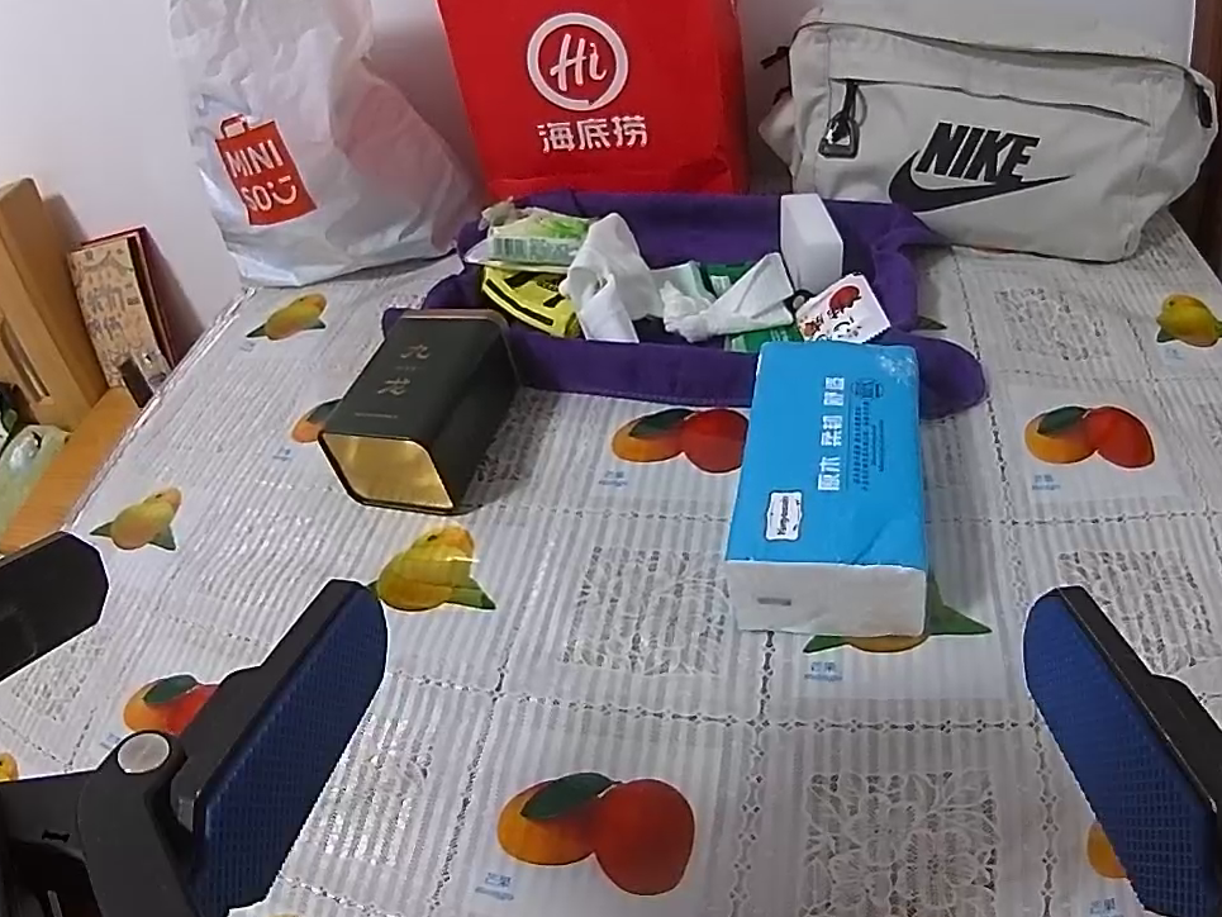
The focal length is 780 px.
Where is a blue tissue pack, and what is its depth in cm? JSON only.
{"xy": [831, 484], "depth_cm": 34.6}
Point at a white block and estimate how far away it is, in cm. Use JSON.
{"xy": [812, 237], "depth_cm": 53.3}
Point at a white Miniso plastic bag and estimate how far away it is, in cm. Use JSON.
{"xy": [299, 117], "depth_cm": 54.0}
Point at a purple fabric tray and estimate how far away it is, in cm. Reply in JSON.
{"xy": [641, 376], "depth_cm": 48.9}
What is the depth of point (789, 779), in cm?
29.4
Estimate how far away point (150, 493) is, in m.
0.46
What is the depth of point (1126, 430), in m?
0.43
